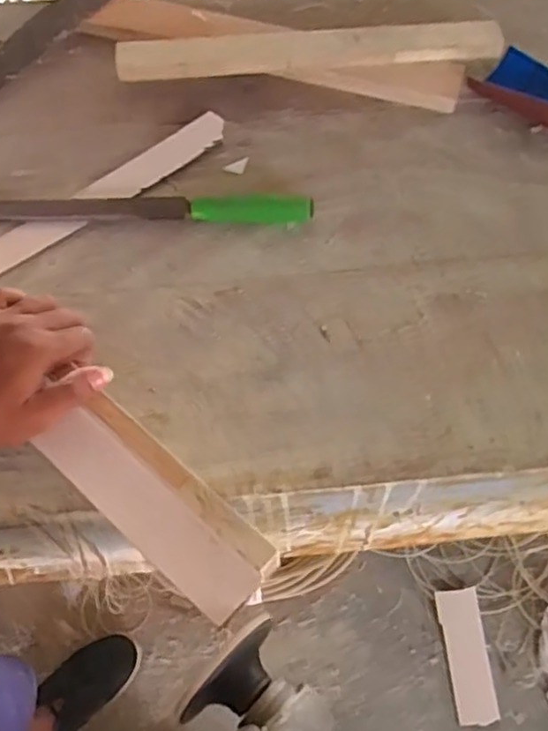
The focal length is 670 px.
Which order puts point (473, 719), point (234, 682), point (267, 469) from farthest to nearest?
point (473, 719)
point (267, 469)
point (234, 682)

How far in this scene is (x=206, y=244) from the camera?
61.2cm

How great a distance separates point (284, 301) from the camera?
1.914 ft

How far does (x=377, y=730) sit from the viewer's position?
1.130 metres

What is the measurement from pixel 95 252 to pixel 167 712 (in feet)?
2.901

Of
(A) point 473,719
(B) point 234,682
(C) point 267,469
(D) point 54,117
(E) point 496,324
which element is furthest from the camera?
(A) point 473,719

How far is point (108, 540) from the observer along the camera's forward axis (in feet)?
1.776

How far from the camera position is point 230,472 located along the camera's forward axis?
1.641 feet

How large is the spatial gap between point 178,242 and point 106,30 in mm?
287

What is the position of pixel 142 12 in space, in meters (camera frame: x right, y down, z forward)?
(-0.144, -0.385, 0.745)

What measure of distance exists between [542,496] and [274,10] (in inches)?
23.42

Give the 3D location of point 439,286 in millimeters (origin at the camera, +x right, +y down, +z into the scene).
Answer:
(143, -69, 586)

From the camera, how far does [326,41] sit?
702 millimetres

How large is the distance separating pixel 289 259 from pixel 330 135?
0.167 meters

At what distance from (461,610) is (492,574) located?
96 mm

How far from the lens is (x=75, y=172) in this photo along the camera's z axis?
65.3 cm

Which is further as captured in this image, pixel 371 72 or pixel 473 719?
pixel 473 719

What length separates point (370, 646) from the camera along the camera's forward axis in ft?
3.928

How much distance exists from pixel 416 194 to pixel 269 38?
0.231 meters

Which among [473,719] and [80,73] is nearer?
[80,73]

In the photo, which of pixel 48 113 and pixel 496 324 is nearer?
pixel 496 324

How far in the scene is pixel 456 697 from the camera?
1.149 m

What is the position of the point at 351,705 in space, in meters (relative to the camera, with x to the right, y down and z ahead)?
(0.134, 0.590, 1.150)
